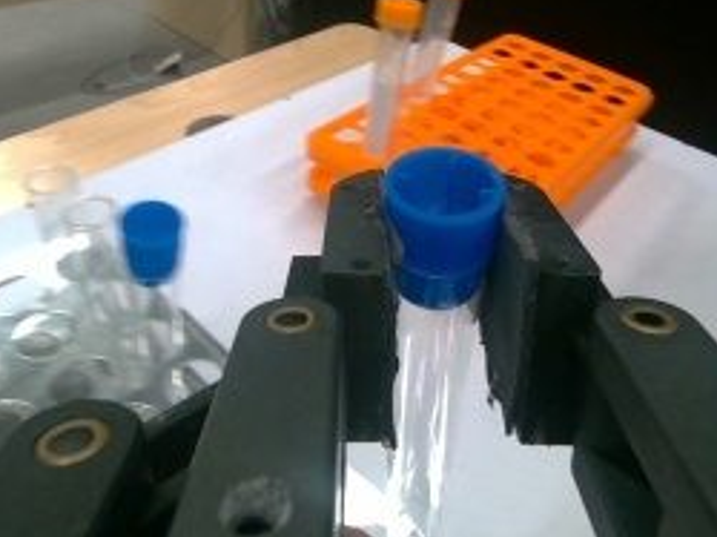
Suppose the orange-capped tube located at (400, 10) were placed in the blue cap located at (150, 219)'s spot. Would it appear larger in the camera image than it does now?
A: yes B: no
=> A
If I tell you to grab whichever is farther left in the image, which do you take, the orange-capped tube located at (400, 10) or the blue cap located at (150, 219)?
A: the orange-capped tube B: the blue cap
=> B
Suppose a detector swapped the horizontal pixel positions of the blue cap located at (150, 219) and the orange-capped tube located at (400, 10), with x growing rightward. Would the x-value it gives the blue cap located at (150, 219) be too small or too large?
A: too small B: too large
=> B
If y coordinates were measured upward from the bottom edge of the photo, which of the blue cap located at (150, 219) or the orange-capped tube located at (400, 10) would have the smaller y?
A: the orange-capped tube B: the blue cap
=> B
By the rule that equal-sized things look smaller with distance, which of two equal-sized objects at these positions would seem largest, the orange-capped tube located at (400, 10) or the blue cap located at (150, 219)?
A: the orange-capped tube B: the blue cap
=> B
